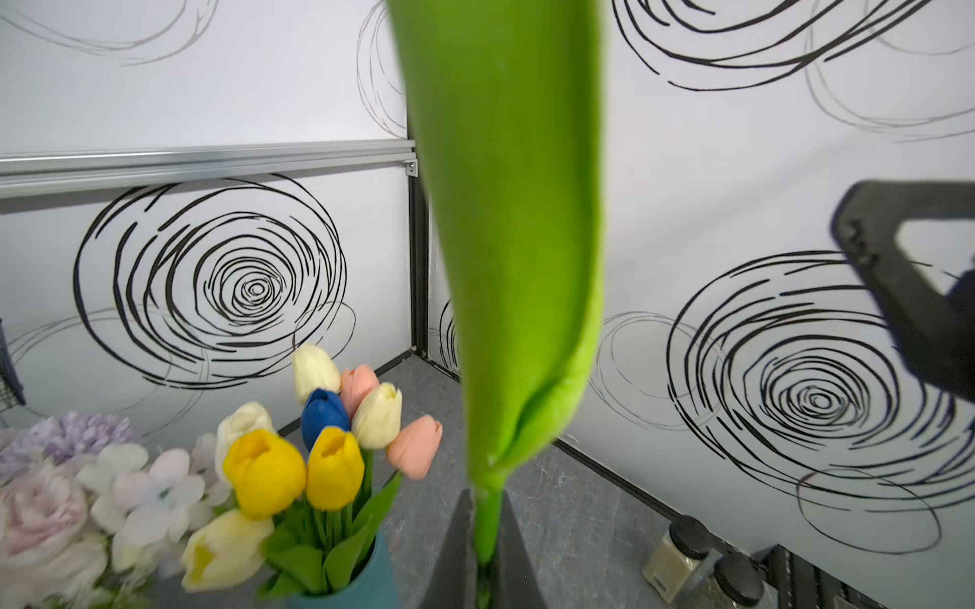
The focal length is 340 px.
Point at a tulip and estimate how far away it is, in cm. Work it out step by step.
Position in the image: (265, 464)
Opposite edges: (250, 432), (281, 510)
Size in pixels = sqrt((281 - 250)**2 + (510 - 432)**2) = 84 px
Physical size ~ 4.2 cm
Depth = focal length * physical size / size in pixels = 340 * 4.2 / 84 = 17.0 cm
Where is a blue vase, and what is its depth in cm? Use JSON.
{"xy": [370, 580], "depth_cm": 25.2}
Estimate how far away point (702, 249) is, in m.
0.430
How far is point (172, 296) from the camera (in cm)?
43.7
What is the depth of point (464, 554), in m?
0.069
